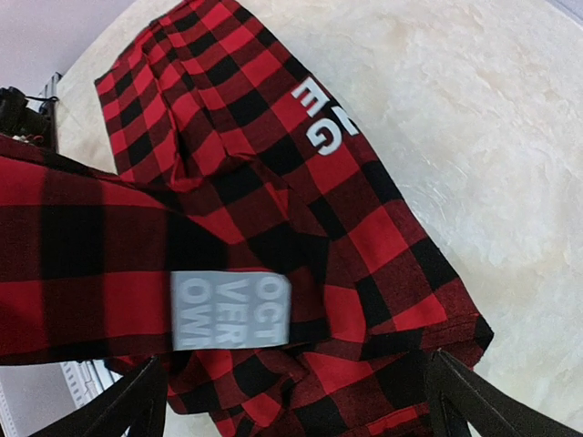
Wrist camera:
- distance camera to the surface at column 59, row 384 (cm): 33
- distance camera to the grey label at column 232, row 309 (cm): 18
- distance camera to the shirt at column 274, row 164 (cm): 28
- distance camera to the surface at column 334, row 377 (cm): 21
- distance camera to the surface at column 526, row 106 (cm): 22
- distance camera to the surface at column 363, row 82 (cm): 28
